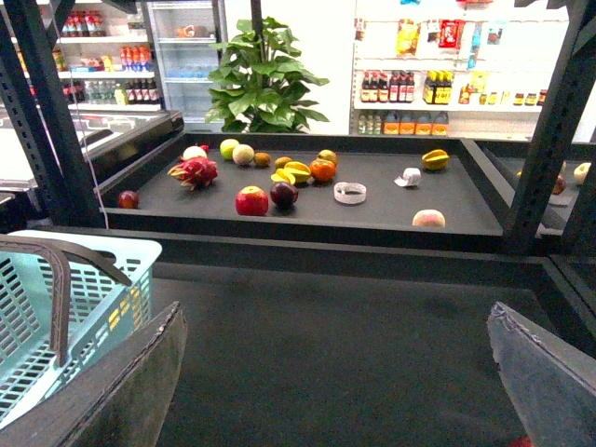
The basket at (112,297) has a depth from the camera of 48.5 cm.
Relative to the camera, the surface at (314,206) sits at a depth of 112.5 cm.
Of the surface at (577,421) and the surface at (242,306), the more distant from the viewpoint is the surface at (242,306).
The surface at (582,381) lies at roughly 6.9 cm from the camera.
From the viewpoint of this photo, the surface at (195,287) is 79.6 cm away.
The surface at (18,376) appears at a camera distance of 56.9 cm.
